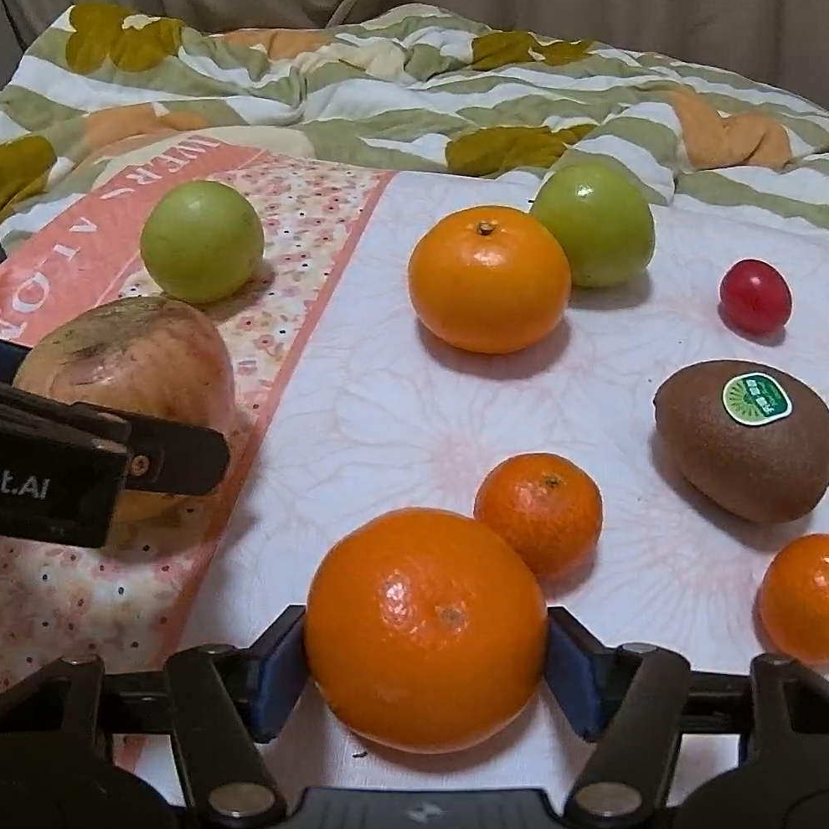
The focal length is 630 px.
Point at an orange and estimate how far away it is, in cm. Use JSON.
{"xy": [424, 634], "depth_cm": 11.4}
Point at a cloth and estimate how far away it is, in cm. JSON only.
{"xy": [825, 29], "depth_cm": 90.0}
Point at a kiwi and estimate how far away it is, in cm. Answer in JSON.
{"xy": [759, 452], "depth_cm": 16.2}
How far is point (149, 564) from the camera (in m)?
0.185
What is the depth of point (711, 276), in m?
0.263
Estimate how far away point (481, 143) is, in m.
0.675
